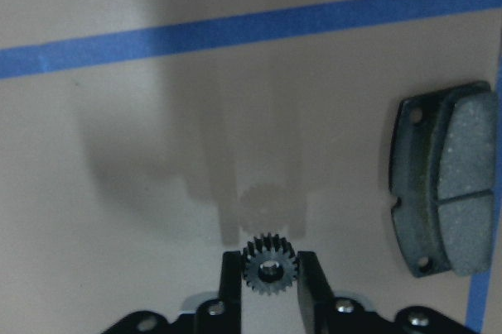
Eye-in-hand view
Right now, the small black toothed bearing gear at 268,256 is 0.017 meters from the gripper tips.
